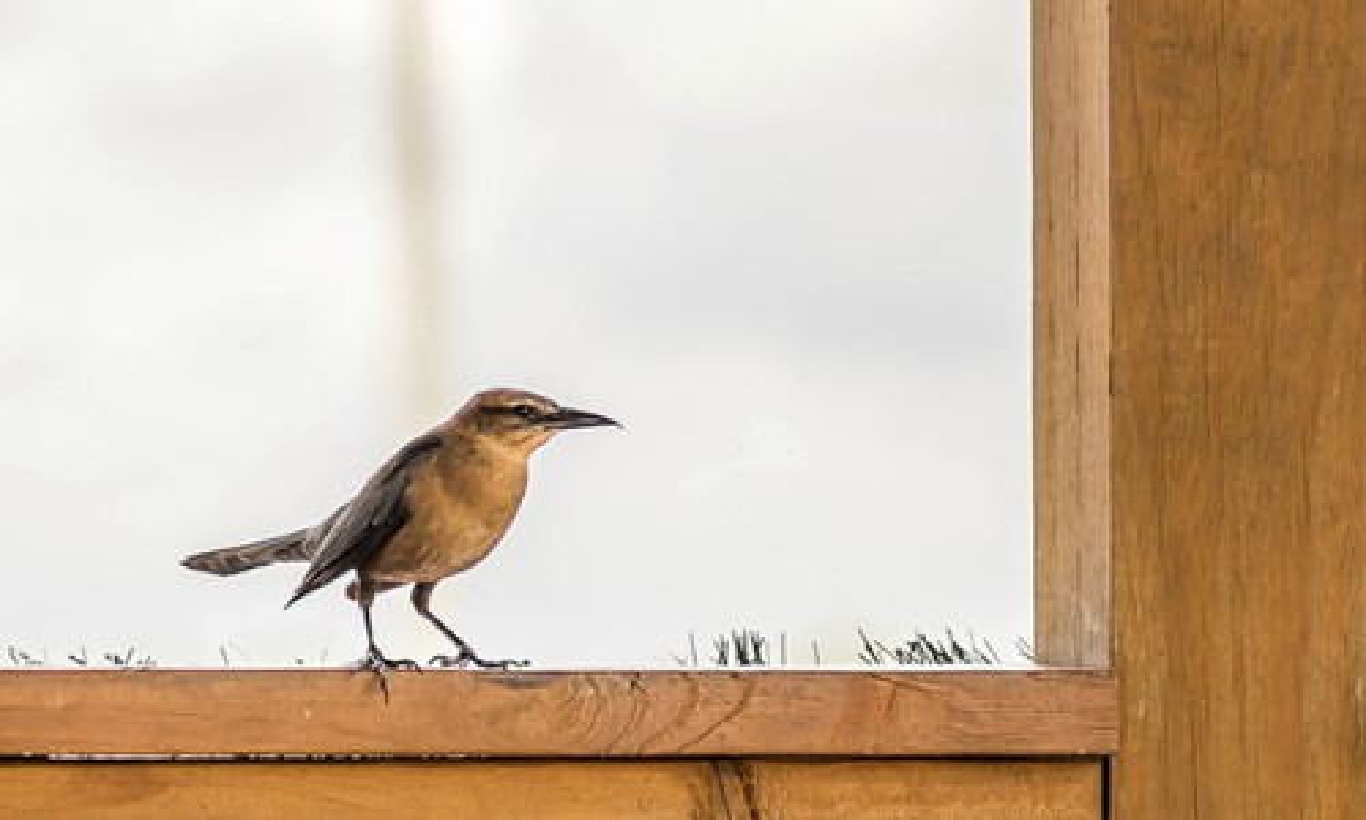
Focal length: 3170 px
Prompt: Distance of the brown bird at (424, 512) from the lens?
Response: 184 cm

